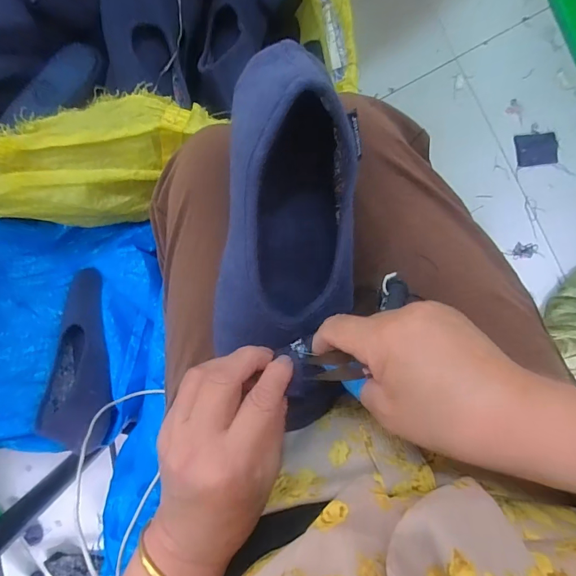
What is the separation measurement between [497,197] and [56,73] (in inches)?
30.83

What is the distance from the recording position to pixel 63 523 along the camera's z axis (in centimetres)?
80.9

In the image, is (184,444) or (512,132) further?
(512,132)

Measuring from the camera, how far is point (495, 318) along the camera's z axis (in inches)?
11.76

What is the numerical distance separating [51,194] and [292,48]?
1.267 feet

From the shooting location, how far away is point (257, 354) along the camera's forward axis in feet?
0.836

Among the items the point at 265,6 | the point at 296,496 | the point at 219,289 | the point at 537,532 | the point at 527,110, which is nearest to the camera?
the point at 537,532

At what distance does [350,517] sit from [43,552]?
913mm

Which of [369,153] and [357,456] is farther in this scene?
[369,153]

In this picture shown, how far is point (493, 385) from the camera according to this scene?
0.186 meters

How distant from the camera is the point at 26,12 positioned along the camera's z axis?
1.612 feet

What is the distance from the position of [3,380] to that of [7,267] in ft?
0.556

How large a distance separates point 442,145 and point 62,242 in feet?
2.398

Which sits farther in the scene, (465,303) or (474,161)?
(474,161)

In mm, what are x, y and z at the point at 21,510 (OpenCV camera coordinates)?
(-291, 243, 428)

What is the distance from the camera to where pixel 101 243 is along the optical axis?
604 millimetres

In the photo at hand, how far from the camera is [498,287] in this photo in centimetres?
30.9

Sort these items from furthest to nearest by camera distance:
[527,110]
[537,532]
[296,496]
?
[527,110] > [296,496] > [537,532]

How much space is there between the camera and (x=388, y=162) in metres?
0.295

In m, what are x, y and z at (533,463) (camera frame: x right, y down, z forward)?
(0.115, 0.082, 0.183)

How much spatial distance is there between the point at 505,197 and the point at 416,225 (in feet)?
1.972

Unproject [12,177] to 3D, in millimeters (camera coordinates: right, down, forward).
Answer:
(-347, -139, 492)

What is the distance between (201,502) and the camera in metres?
0.210
